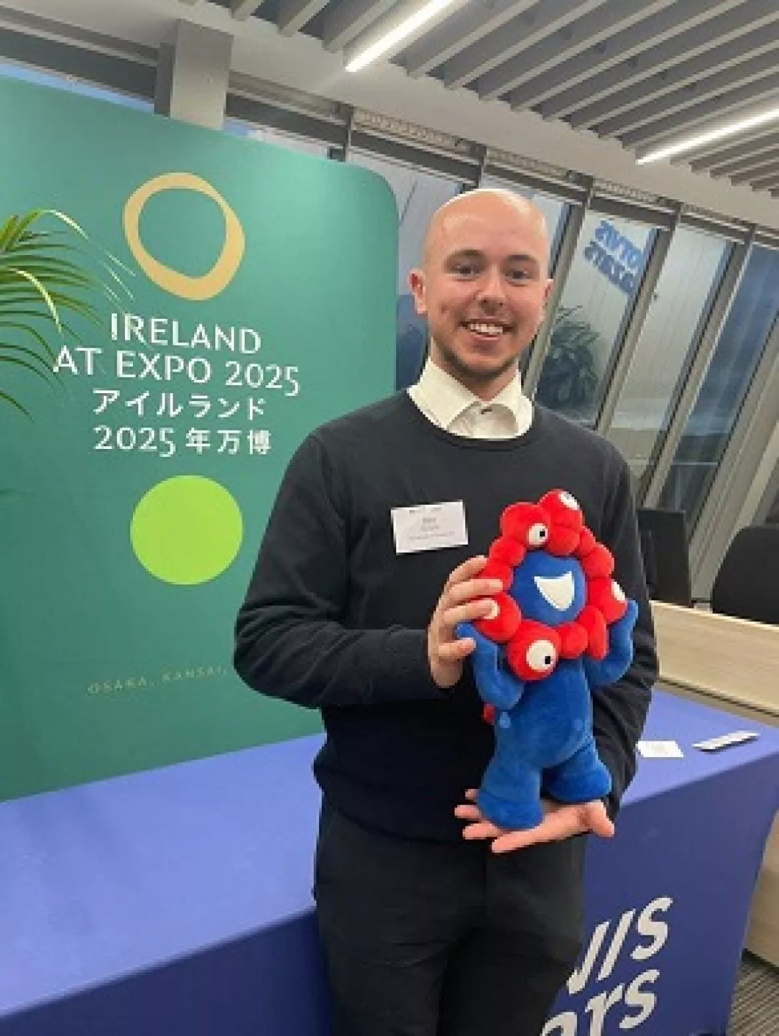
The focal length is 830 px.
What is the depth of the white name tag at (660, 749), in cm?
198.9
